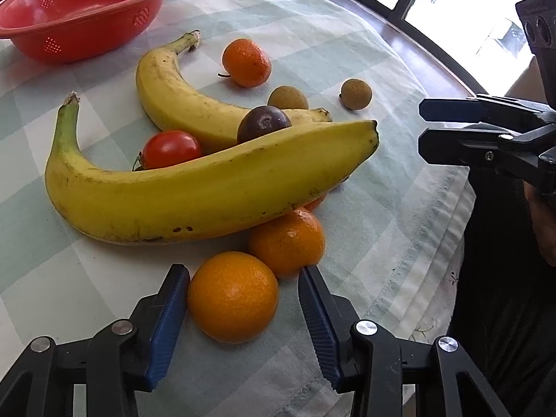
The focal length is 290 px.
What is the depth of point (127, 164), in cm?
16.0
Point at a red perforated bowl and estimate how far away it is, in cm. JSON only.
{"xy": [52, 30], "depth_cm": 13.6}
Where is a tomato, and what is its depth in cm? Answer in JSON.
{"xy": [171, 148], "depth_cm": 13.8}
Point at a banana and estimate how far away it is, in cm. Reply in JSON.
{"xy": [237, 188], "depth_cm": 10.4}
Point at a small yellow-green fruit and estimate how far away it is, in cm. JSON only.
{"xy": [356, 94], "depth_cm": 20.8}
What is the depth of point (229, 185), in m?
0.104
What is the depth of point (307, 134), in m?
0.104
